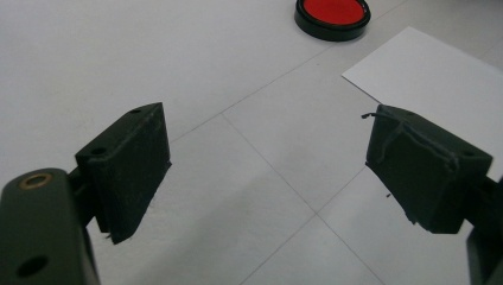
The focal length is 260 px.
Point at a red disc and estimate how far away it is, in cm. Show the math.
Pixel: (333, 14)
Edge pixels: (307, 12), (363, 12)
Size in pixels = 363 - 307 = 56 px
Actual size ≈ 5.2 cm
Depth = focal length · actual size / size in pixels = 260 · 5.2 / 56 = 24.1 cm
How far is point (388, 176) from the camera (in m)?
0.092
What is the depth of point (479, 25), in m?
0.252
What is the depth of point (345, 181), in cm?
15.9
